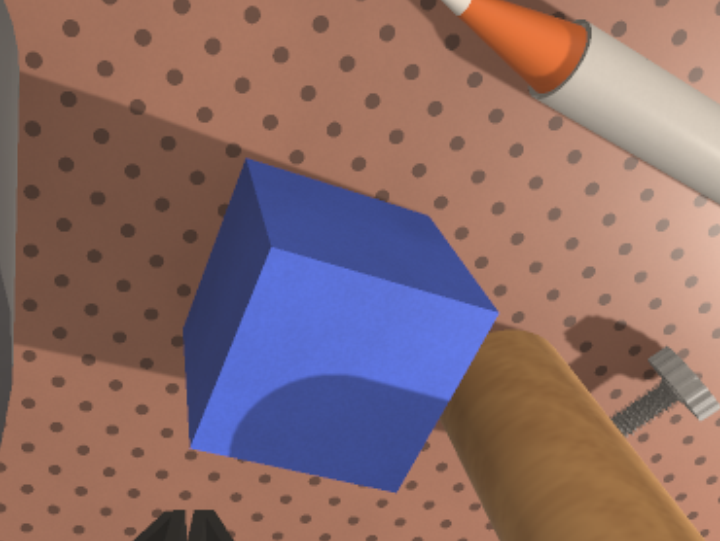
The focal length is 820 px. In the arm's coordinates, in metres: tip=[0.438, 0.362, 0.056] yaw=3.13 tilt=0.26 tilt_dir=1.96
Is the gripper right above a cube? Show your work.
Cube: pixel (327, 331)
Spot straight below the gripper: (175, 240)
Offset right in the picture ≈ 0.026 m
Offset up in the picture ≈ 0.000 m
Picture right, in the arm's axes = (cos(yaw), sin(yaw)) = (cos(3.13), sin(3.13)) = (-1.000, 0.012)
Picture up, in the arm's axes = (-sin(yaw), cos(yaw)) = (-0.012, -1.000)
Move = offset right × picture right + offset up × picture up = 0.026 × (-1.000, 0.012) + 0.000 × (-0.012, -1.000) = (-0.026, 0.000) m
New position = tip + move = (0.438, 0.362) + (-0.026, 0.000) = (0.412, 0.362) m
Length of the move = √((-0.026)² + 0.000²) = 0.026 m
Lined up (within 0.02 m)? 0.026 ≥ 0.02, so no
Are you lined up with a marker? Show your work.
Marker: pixel (676, 129)
Spot straight below the gripper: (175, 240)
Offset right in the picture ≈ 0.101 m
Offset up in the picture ≈ 0.024 m
Picture right, in the arm's axes = (cos(yaw), sin(yaw)) = (cos(3.13), sin(3.13)) = (-1.000, 0.012)
Picture up, in the arm's axes = (-sin(yaw), cos(yaw)) = (-0.012, -1.000)
Move = offset right × picture right + offset up × picture up = 0.101 × (-1.000, 0.012) + 0.024 × (-0.012, -1.000) = (-0.101, -0.023) m
New position = tip + move = (0.438, 0.362) + (-0.101, -0.023) = (0.337, 0.339) m
Length of the move = √((-0.101)² + (-0.023)²) = 0.104 m
Lined up (within 0.02 m)? 0.104 ≥ 0.02, so no
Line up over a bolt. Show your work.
Bolt: pixel (668, 394)
Spot straight below the gripper: (175, 240)
Offset right in the picture ≈ 0.118 m
Offset up in the picture ≈ -0.046 m
Picture right, in the arm's axes = (cos(yaw), sin(yaw)) = (cos(3.13), sin(3.13)) = (-1.000, 0.012)
Picture up, in the arm's axes = (-sin(yaw), cos(yaw)) = (-0.012, -1.000)
Move = offset right × picture right + offset up × picture up = 0.118 × (-1.000, 0.012) + (-0.046) × (-0.012, -1.000) = (-0.117, 0.047) m
New position = tip + move = (0.438, 0.362) + (-0.117, 0.047) = (0.321, 0.409) m
Length of the move = √((-0.117)² + 0.047²) = 0.126 m
Lined up before the move (within 0.02 m)? 0.126 ≥ 0.02, so no
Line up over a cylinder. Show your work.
Cylinder: pixel (590, 528)
Spot straight below the gripper: (175, 240)
Offset right in the picture ≈ 0.070 m
Offset up in the picture ≈ -0.033 m
Picture right, in the arm's axes = (cos(yaw), sin(yaw)) = (cos(3.13), sin(3.13)) = (-1.000, 0.012)
Picture up, in the arm's axes = (-sin(yaw), cos(yaw)) = (-0.012, -1.000)
Move = offset right × picture right + offset up × picture up = 0.070 × (-1.000, 0.012) + (-0.033) × (-0.012, -1.000) = (-0.070, 0.034) m
New position = tip + move = (0.438, 0.362) + (-0.070, 0.034) = (0.368, 0.396) m
Length of the move = √((-0.070)² + 0.034²) = 0.078 m
Lined up before the move (within 0.02 m)? 0.078 ≥ 0.02, so no
